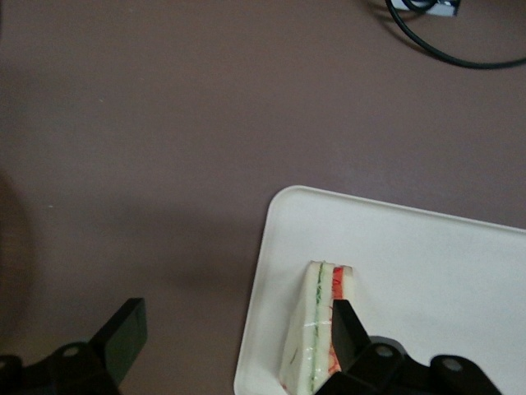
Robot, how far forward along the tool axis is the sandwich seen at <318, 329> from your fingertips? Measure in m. About 0.132m along the axis.
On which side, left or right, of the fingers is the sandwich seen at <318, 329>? Right.
